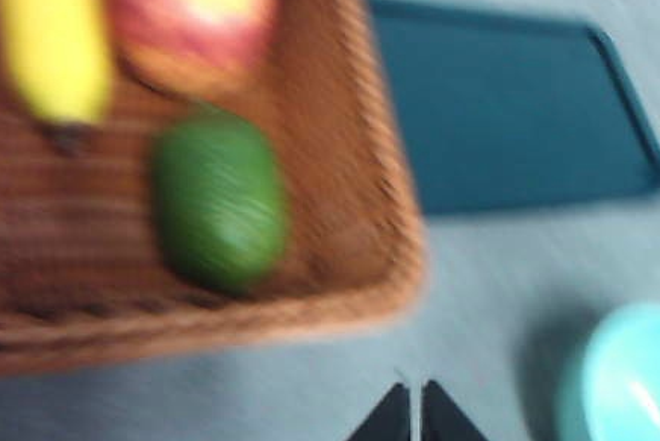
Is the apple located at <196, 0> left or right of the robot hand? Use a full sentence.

Horizontally, the apple located at <196, 0> is offset from the gripper to the left.

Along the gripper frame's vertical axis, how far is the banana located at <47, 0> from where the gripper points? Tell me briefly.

It's 0.063 m up in the gripper's frame.

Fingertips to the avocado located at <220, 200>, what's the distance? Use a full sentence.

Distance from the claw tips to the avocado located at <220, 200> is estimated at 0.175 m.

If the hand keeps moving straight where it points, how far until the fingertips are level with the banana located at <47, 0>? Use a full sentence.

Along the gripper's pointing direction, the banana located at <47, 0> lies ahead of the fingertips by 0.199 m.

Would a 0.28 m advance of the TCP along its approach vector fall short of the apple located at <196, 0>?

No

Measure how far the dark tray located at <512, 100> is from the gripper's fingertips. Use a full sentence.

The distance separating the dark tray located at <512, 100> from the fingertips is 0.378 m.

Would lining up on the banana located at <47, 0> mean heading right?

No

